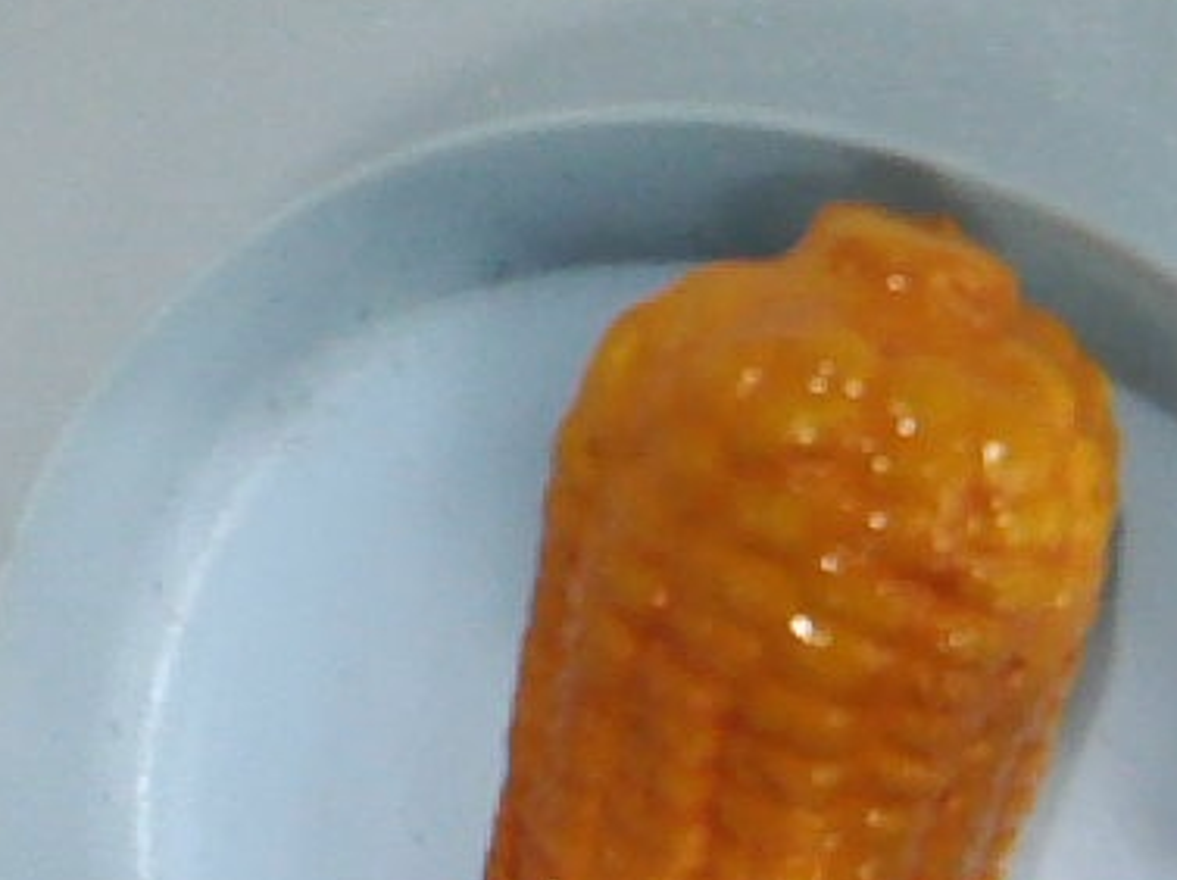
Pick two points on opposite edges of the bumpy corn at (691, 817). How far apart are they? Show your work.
Physical size: about 4.2 cm
Edge pixels: (506, 786), (998, 869)
Size in pixels = sqrt((998 - 506)^2 + (869 - 786)^2) = 499 px
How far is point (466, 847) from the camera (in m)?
0.18
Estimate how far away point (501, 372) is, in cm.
17.0
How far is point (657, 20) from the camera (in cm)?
15.7
